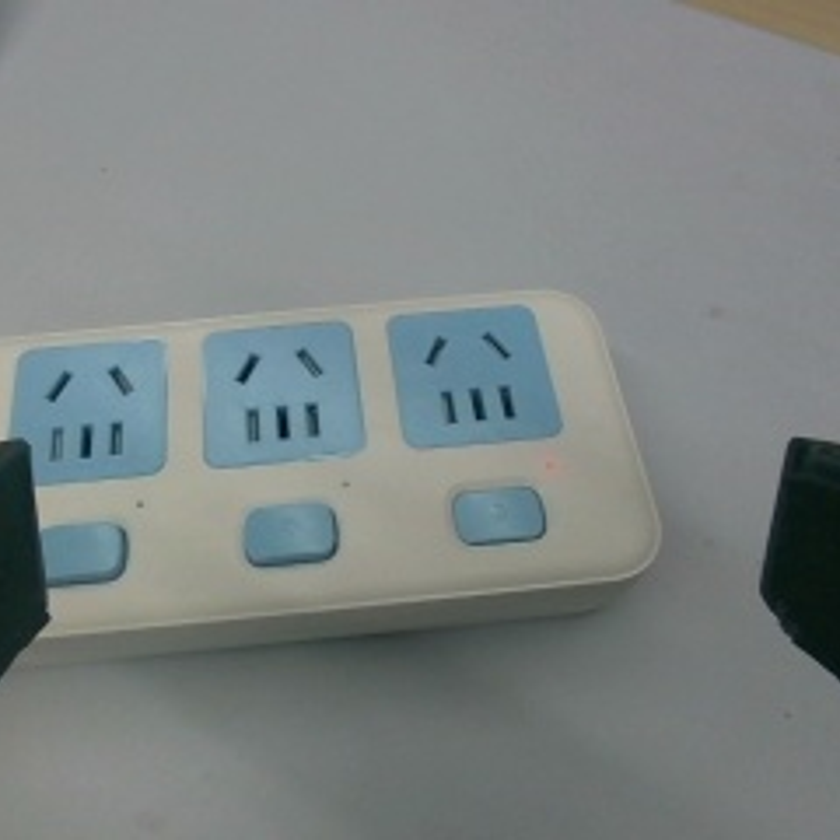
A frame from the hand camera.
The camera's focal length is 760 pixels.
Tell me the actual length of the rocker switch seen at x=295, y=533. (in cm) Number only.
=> 1.9
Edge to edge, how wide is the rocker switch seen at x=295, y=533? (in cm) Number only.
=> 1.2
